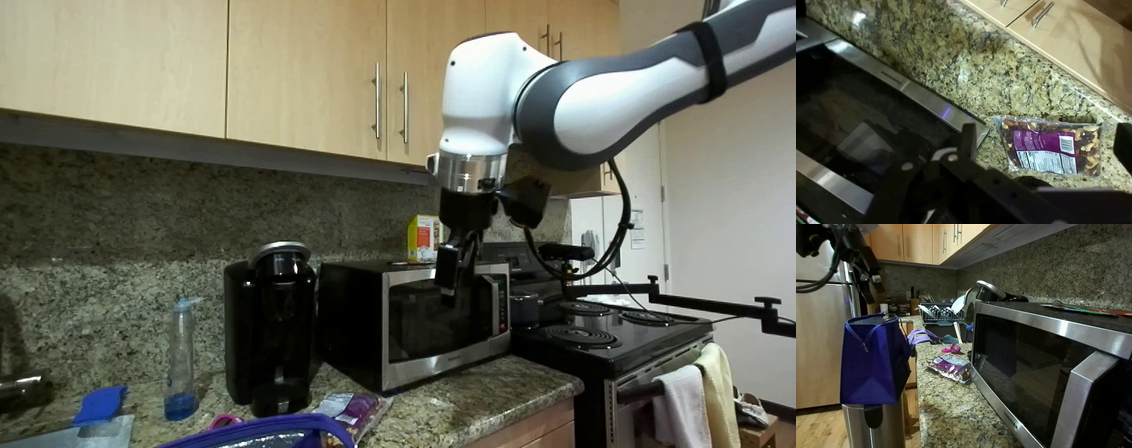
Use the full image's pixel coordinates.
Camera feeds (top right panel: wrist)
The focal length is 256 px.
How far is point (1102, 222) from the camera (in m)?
0.082
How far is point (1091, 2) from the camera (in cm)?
115.0
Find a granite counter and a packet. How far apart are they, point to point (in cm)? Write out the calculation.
Granite counter: at (983, 59), depth ~ 48.5 cm
Packet: at (1044, 148), depth ~ 49.4 cm
Offset in the image plane ~ 20.6 cm
Depth offset = 49.4 - 48.5 = 0.9 cm
Distance = sqrt(offset in the image plane**2 + depth offset**2) = sqrt(20.6**2 + 0.9**2) = 20.6 cm
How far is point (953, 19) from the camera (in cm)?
46.6
